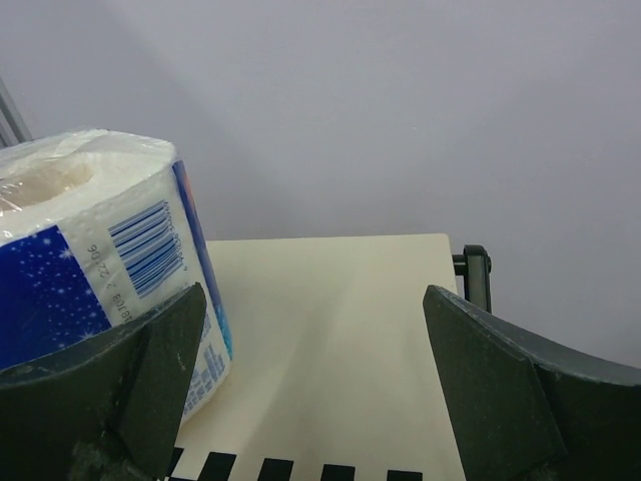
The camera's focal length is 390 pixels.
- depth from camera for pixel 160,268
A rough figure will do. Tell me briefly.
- 141 mm or so.
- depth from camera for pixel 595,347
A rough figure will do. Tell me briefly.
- 417 mm or so.
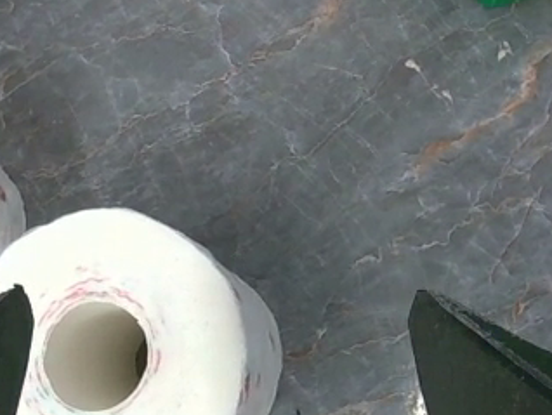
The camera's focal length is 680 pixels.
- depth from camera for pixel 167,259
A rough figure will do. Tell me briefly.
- 240 mm or so.
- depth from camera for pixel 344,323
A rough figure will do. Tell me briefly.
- 342 mm or so.
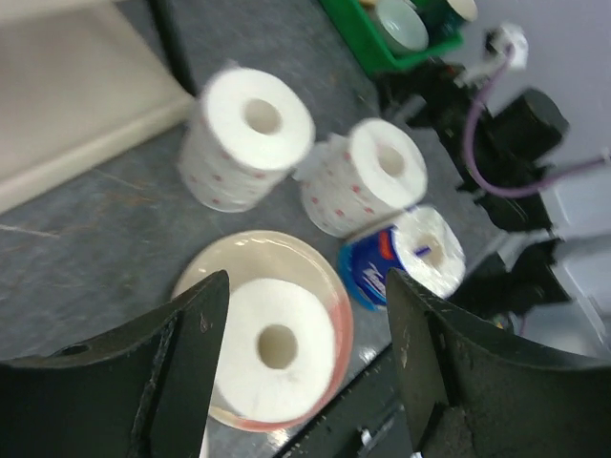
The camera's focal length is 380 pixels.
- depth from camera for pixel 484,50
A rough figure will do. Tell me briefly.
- 411 mm or so.
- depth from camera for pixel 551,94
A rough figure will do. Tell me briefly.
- 658 mm or so.
